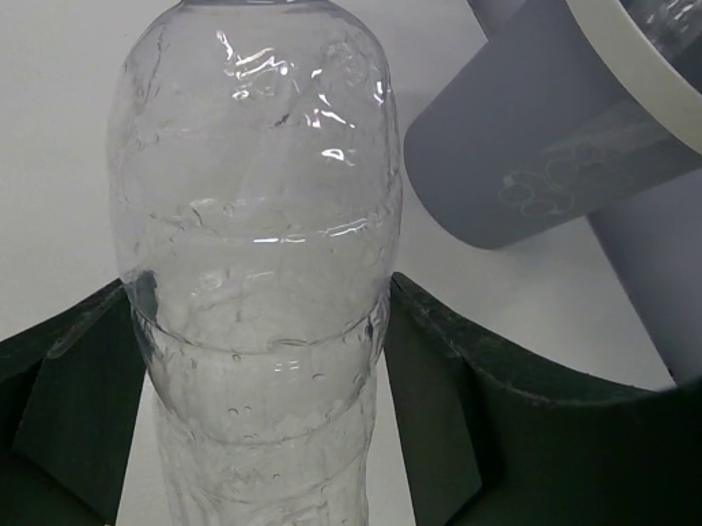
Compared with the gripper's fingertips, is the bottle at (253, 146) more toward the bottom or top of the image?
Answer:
top
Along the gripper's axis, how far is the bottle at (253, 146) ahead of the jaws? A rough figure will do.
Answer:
0.01 m
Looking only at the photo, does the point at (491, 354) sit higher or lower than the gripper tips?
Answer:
lower
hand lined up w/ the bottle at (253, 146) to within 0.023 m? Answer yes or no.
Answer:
no
